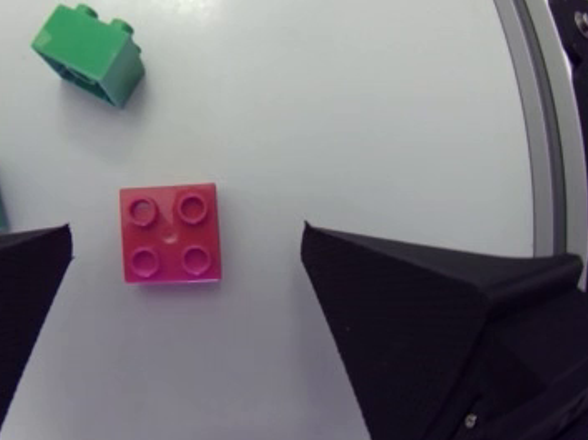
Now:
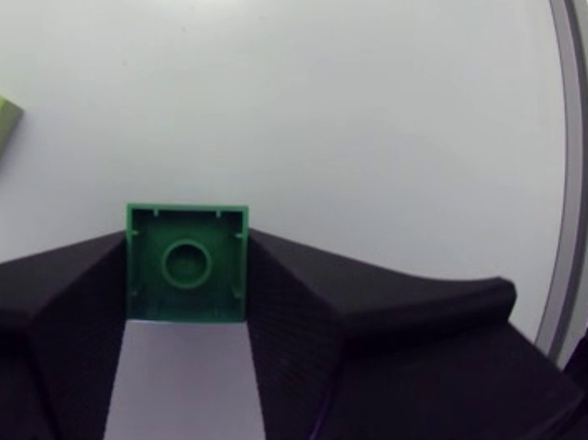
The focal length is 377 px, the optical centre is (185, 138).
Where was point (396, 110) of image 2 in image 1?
[250, 70]
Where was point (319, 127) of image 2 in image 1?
[161, 109]
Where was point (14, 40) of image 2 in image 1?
out of view
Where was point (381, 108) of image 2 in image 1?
[231, 73]
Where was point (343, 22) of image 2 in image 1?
[177, 0]
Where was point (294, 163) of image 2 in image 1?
[139, 151]
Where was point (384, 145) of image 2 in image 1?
[241, 110]
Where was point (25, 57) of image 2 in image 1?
out of view
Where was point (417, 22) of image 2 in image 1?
out of view
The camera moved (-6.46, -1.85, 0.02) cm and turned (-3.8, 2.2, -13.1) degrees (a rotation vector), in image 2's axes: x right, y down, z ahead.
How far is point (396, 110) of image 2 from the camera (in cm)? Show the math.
Match in image 1: (250, 70)
Lens distortion: too large to triangulate
Depth by eye ~ 14.5 cm
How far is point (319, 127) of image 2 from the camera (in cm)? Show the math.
Match in image 1: (161, 109)
Lens distortion: too large to triangulate
Depth by eye ~ 14.3 cm
